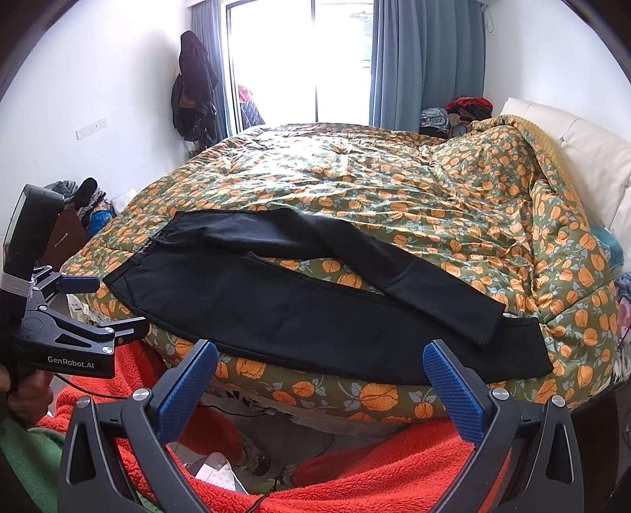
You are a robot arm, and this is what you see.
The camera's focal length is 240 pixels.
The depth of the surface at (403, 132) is 144.1 cm.
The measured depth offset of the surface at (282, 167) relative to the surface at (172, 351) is 58.3 cm.
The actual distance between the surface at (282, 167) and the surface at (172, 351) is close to 82.0 cm.
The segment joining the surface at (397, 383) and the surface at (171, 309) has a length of 39.8 cm.
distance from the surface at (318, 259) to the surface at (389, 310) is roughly 18.2 cm
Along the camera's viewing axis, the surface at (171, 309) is 38.4 cm out.
